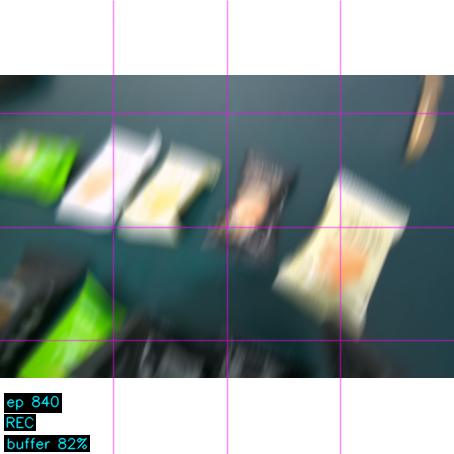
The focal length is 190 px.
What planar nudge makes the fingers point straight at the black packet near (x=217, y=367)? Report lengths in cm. left by 0.5 cm; down by 2.3 cm
